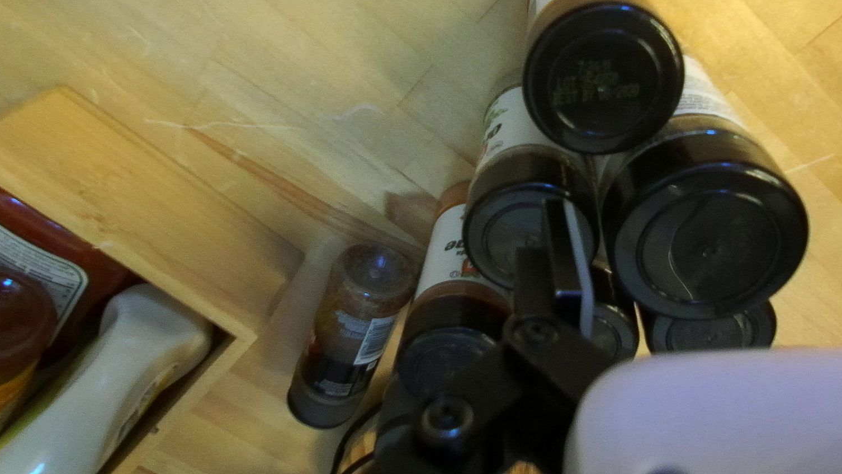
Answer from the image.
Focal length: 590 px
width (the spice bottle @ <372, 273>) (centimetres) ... 3.9
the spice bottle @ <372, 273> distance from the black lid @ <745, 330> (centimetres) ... 18.0
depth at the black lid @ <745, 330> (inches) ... 8.0
